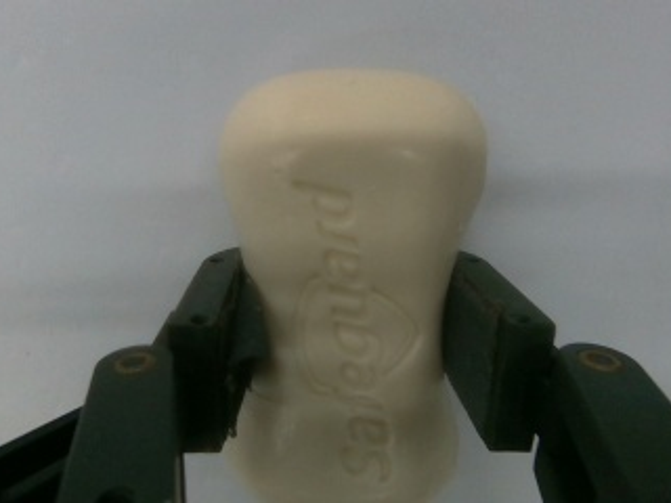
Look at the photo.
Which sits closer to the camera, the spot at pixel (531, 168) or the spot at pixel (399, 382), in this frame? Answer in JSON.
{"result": "spot at pixel (399, 382)"}
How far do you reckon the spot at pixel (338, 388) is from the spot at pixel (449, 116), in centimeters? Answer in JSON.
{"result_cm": 5.3}
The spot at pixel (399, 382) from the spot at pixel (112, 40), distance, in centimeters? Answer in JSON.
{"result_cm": 9.9}
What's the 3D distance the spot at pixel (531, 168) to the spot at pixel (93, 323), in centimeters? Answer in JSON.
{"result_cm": 12.2}
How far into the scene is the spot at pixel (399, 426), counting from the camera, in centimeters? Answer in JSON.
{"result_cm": 8.5}
